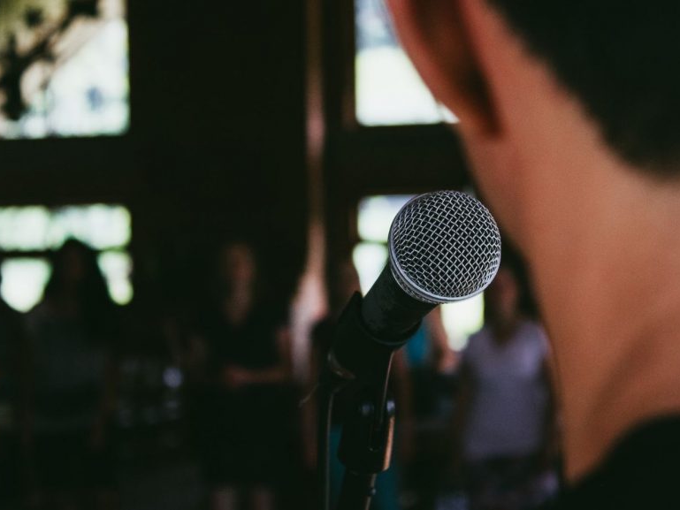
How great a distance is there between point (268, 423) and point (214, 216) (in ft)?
15.2

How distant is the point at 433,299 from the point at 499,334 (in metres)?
2.89

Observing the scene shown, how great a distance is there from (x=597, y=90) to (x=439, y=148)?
29.8ft

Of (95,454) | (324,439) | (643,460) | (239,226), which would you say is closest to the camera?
(643,460)

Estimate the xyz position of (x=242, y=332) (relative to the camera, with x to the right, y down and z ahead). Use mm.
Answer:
(-396, 317, 3711)

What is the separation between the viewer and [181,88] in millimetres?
8315

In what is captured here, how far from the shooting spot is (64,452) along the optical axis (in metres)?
4.20

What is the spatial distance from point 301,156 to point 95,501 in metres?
4.60

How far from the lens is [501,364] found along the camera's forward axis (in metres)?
3.41

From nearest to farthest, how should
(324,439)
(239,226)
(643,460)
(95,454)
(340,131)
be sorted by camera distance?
(643,460), (324,439), (95,454), (239,226), (340,131)

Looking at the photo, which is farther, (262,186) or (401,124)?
(401,124)

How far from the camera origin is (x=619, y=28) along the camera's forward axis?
0.41 meters

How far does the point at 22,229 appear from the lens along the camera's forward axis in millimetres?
11056

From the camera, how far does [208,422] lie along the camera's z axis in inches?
146

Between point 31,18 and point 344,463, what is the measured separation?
6.02 meters

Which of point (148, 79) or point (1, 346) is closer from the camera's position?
point (1, 346)

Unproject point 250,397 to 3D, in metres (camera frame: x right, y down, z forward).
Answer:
(-0.36, 0.57, 3.67)

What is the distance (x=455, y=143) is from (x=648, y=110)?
8985 mm

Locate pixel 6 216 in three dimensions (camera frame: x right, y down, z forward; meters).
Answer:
(-4.01, -0.46, 11.01)

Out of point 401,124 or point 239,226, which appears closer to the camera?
point 239,226

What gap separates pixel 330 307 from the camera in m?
4.05

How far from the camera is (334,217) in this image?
9644mm

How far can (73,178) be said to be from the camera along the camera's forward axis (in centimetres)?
1051
